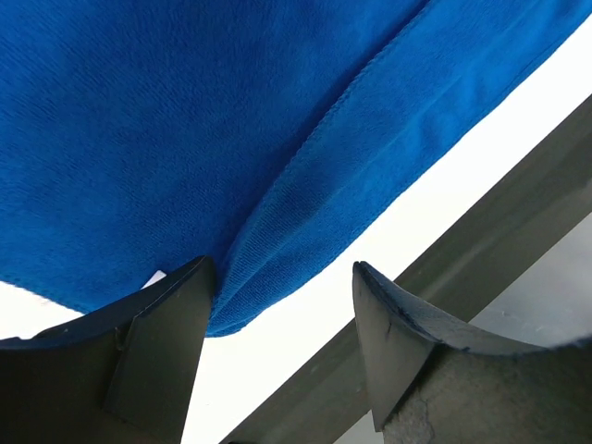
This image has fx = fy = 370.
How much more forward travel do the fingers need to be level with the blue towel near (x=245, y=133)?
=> 3.4 cm
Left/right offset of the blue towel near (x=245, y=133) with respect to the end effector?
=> left by 1.4 cm
